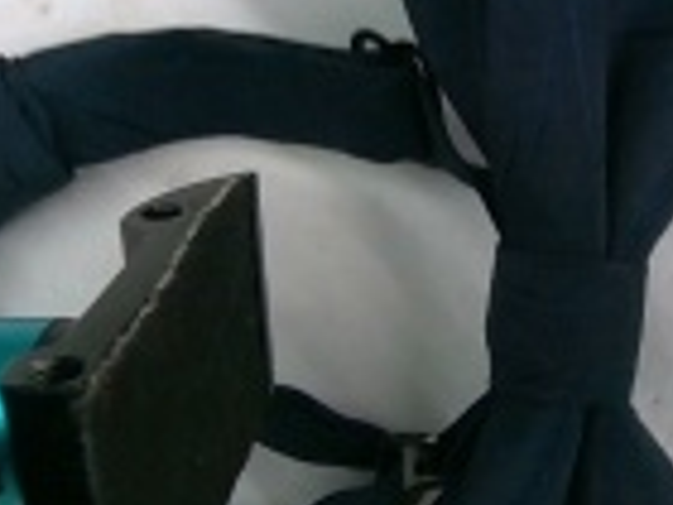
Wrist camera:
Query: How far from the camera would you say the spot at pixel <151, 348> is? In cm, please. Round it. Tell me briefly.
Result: 8 centimeters from the camera.
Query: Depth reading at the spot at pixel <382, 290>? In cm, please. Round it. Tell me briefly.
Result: The camera is 15 centimeters from the spot at pixel <382, 290>.
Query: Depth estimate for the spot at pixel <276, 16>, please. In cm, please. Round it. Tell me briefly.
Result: Approximately 16 centimeters.
